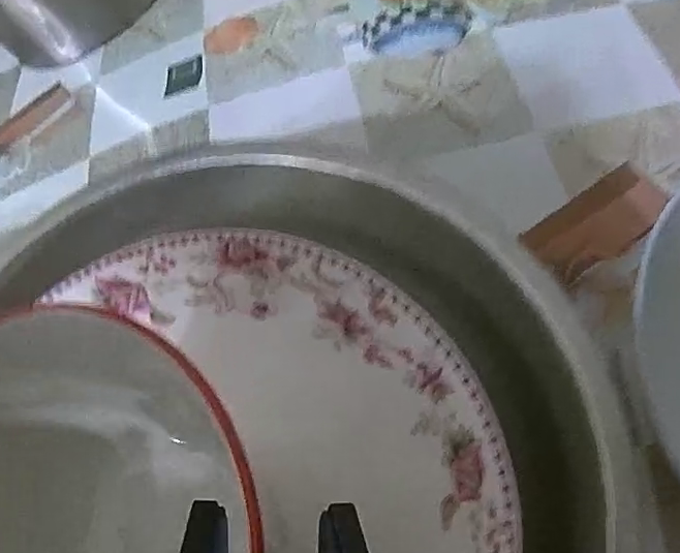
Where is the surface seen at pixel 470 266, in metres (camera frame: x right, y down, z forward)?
(0.034, -0.003, 0.164)

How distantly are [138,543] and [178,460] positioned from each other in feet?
0.075

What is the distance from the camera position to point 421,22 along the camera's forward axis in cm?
27.9

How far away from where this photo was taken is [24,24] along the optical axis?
12.71 inches

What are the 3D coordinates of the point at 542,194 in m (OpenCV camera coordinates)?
(0.075, -0.031, 0.227)

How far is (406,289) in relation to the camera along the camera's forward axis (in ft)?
0.535

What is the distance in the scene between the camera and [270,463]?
0.587ft

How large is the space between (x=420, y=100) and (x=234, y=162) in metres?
0.100

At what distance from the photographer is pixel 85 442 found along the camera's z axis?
0.139 metres

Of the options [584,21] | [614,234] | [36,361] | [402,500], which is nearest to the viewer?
[36,361]

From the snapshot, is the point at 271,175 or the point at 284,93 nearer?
the point at 271,175

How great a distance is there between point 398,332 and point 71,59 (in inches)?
11.51

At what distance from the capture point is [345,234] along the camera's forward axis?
0.182 m

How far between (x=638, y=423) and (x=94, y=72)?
322 mm

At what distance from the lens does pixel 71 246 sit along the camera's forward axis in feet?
0.667

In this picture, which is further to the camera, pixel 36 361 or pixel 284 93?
pixel 284 93

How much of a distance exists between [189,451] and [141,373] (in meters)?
0.021

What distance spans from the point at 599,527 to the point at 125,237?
166 mm

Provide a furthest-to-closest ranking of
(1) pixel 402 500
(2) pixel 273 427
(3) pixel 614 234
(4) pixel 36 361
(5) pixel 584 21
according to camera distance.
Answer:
(5) pixel 584 21 → (3) pixel 614 234 → (2) pixel 273 427 → (1) pixel 402 500 → (4) pixel 36 361

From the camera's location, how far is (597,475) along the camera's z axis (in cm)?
13.1

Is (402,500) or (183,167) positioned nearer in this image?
(402,500)

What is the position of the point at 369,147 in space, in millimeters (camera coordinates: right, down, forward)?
(13, -52, 255)

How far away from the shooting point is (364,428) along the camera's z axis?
0.562ft
